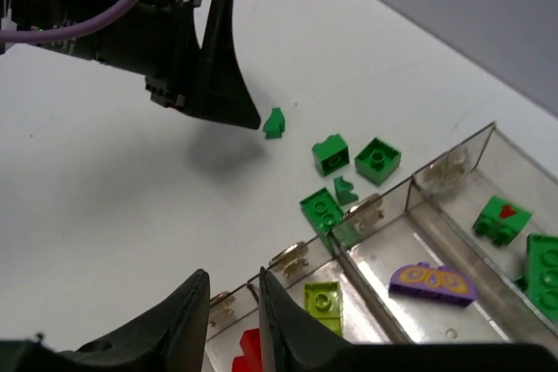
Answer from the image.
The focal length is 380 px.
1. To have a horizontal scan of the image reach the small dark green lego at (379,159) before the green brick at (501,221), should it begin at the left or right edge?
Left.
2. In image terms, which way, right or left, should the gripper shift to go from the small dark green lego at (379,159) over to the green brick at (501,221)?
Right.
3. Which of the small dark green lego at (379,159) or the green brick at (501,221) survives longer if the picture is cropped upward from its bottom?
The small dark green lego.
